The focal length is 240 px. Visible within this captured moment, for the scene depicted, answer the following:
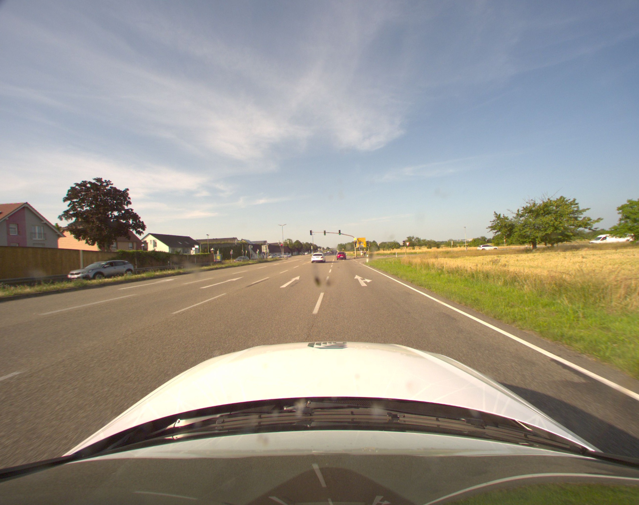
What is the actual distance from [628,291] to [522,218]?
3584cm

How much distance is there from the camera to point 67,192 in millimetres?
27393

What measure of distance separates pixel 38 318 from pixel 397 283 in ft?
37.1

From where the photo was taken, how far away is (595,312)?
4897 mm

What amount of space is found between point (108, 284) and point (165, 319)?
10.2m

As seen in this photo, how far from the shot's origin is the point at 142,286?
39.0 ft

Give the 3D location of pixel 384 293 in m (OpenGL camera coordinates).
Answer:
(2.14, -1.46, -8.37)

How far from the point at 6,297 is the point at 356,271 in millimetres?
16522

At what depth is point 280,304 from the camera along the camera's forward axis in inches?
276

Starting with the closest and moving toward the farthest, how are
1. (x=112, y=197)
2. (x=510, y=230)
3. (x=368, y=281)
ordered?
(x=368, y=281), (x=112, y=197), (x=510, y=230)

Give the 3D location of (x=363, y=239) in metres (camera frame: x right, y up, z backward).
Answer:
(9.36, 2.65, -55.85)

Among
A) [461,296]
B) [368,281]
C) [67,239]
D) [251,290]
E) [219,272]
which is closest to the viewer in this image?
[461,296]

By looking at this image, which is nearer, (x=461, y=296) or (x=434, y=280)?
(x=461, y=296)

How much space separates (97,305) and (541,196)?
44.4m

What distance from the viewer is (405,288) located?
9.21 m

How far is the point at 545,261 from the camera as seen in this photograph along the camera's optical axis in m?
15.8

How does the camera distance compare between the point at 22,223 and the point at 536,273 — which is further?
the point at 22,223

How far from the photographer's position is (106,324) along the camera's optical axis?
5.33 meters

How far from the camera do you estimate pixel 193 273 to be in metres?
20.0

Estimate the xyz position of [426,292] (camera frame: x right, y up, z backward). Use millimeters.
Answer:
(3593, -1415, -8386)

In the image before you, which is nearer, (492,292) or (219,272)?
(492,292)

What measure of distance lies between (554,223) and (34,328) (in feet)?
133

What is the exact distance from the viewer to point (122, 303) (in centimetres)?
762
